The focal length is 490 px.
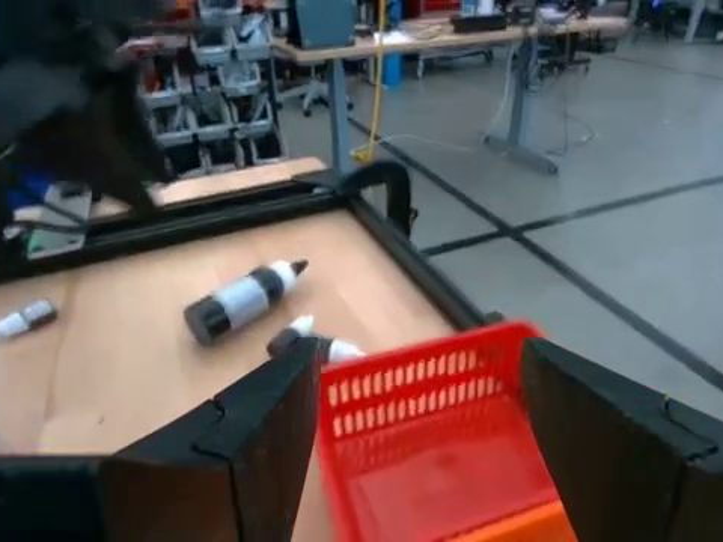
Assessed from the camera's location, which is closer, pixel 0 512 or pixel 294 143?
pixel 0 512

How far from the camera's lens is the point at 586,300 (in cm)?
171.9

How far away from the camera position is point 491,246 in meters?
2.064

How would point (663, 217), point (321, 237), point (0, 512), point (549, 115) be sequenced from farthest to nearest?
point (549, 115) > point (663, 217) > point (321, 237) > point (0, 512)

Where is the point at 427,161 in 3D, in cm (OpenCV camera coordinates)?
(38.3, -63.9, 285.3)

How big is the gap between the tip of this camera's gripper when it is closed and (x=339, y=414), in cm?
19.9

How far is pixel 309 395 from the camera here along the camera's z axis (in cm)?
9.2

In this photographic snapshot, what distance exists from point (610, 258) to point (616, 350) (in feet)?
1.835

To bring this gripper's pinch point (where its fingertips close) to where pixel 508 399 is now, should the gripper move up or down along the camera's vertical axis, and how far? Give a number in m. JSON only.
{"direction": "down", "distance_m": 0.067}

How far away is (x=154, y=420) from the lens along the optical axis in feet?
1.071

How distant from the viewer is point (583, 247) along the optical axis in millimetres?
2012

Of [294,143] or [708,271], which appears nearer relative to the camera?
[708,271]

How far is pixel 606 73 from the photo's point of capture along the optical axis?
4.461m

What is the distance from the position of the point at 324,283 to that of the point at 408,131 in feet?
10.072

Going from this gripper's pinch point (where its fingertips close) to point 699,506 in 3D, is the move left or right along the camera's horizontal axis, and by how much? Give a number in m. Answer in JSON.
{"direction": "right", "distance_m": 0.027}

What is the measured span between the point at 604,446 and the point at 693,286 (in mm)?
2052

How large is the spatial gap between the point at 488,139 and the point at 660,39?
3763mm

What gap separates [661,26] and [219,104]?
207.63 inches

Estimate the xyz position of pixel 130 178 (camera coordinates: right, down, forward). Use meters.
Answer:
(-0.126, -0.050, 0.266)

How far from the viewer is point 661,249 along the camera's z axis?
197.1cm

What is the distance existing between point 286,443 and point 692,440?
0.058 m

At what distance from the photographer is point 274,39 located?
78.19 inches

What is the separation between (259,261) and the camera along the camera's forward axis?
49.0cm

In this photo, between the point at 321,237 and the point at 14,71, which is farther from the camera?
the point at 321,237

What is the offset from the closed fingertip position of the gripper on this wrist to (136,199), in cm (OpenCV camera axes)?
(-14.0, -6.0, 16.8)

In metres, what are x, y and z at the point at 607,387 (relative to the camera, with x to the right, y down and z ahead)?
(0.040, 0.019, 0.078)

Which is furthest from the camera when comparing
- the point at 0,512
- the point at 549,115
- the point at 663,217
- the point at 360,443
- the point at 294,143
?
the point at 549,115
